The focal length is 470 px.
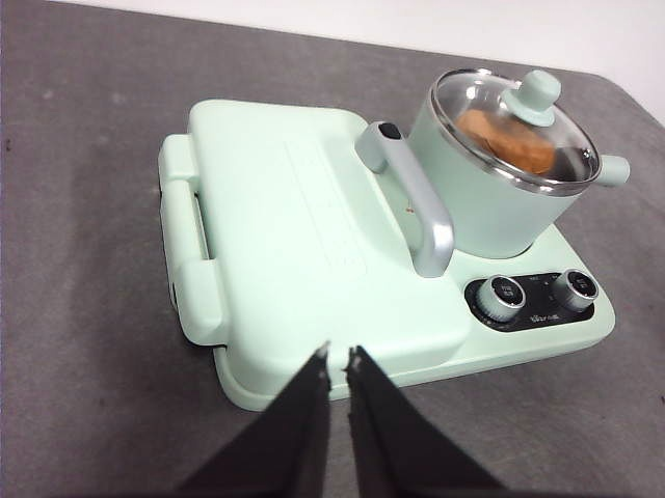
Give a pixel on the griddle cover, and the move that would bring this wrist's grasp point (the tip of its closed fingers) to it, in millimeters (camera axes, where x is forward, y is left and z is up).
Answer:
(301, 239), offset (202, 27, 37)

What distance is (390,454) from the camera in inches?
2.91

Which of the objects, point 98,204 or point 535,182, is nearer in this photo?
point 535,182

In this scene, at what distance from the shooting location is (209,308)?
280 mm

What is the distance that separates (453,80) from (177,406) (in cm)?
35.5

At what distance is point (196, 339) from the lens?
28.2 cm

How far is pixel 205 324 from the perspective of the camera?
0.277 meters

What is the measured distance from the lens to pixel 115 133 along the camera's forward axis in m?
0.464

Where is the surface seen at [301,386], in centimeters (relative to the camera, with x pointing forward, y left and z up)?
(9.7, 0.8, -2.8)

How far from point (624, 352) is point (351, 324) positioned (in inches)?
13.40

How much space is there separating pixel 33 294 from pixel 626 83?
1.186 meters

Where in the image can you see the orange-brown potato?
(506, 141)

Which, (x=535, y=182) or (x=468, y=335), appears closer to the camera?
(x=468, y=335)

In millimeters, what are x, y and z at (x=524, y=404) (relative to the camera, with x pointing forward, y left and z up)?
(400, -155, -131)

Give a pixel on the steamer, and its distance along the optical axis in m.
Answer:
(494,192), 0.368 m

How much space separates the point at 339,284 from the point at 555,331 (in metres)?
0.197

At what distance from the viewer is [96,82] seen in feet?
1.656

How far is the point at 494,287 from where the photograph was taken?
36.9 centimetres

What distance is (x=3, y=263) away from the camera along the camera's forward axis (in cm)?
34.5

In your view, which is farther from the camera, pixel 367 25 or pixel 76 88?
pixel 367 25
